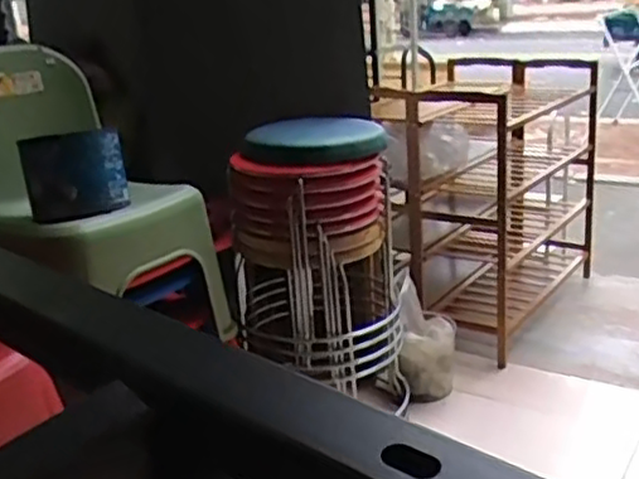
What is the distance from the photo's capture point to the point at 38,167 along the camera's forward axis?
1187 mm

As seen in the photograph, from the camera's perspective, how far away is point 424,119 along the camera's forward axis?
72.64 inches

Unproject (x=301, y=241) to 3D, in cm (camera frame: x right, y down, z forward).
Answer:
(-3.3, 0.4, 141.9)

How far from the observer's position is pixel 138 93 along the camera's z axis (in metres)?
1.810

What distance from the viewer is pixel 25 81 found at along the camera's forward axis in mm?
1369

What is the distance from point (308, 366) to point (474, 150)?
0.841 m

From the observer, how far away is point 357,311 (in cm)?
176.0

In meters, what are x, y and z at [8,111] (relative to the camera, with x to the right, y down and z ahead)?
(-0.550, -0.226, 1.365)

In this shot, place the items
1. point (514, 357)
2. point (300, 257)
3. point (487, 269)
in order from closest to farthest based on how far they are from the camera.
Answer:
point (300, 257) → point (514, 357) → point (487, 269)

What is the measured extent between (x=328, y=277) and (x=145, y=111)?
2.234 ft

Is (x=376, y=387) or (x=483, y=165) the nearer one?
(x=376, y=387)

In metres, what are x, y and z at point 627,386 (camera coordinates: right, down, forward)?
(0.733, 0.350, 1.785)

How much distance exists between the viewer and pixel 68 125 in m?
1.454

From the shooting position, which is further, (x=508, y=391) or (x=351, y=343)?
(x=508, y=391)

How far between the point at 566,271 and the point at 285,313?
3.398ft

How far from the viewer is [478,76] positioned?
7.393ft

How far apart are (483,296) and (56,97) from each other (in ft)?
4.377

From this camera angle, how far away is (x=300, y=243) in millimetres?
1425

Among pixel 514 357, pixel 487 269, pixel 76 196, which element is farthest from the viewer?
pixel 487 269

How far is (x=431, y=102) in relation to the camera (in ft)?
5.758

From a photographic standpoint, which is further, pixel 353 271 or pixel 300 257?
pixel 353 271

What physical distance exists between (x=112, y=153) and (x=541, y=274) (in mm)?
1453

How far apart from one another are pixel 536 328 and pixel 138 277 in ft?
4.121
